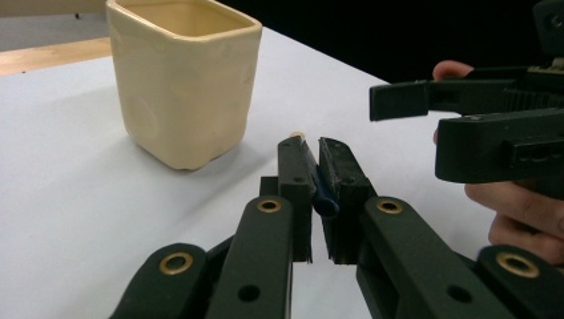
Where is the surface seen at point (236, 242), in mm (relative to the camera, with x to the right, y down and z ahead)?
(-10, 18, 63)

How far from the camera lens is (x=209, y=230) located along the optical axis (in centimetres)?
20.2

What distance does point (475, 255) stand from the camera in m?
0.24

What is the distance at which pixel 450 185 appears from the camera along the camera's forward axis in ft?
0.98

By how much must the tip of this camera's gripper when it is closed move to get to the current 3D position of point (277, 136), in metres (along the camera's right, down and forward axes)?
(-0.015, -0.027, 0.192)

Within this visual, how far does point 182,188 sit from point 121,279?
0.08 m

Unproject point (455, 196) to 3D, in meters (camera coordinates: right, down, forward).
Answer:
(0.173, 0.036, 0.287)

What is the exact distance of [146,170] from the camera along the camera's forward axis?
0.758ft

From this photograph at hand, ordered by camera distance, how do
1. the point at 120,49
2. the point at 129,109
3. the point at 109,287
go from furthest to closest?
the point at 129,109 > the point at 120,49 > the point at 109,287

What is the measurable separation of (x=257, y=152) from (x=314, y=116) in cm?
10.5

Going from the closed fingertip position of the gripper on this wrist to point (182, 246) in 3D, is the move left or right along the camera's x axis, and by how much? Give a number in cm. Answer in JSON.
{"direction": "left", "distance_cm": 3.2}

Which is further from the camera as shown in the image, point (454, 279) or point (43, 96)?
point (43, 96)

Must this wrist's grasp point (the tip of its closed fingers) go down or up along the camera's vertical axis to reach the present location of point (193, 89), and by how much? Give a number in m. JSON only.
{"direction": "up", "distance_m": 0.046}

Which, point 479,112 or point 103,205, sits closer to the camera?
point 479,112

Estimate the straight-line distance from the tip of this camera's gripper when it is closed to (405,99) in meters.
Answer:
0.11

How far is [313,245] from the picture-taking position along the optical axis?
211mm

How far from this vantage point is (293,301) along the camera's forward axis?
0.583ft

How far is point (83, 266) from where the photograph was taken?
0.17 m

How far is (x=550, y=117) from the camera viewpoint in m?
0.11

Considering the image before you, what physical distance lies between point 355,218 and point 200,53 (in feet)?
0.45

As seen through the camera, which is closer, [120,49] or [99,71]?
[120,49]

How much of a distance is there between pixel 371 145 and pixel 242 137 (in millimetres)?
145

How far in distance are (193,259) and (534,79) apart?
0.628 ft

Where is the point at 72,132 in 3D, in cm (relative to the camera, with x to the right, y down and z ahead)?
(-18.1, -2.4, 24.7)

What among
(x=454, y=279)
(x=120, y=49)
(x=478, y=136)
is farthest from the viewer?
(x=120, y=49)

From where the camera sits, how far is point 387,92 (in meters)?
0.19

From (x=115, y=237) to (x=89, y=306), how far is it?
4.3cm
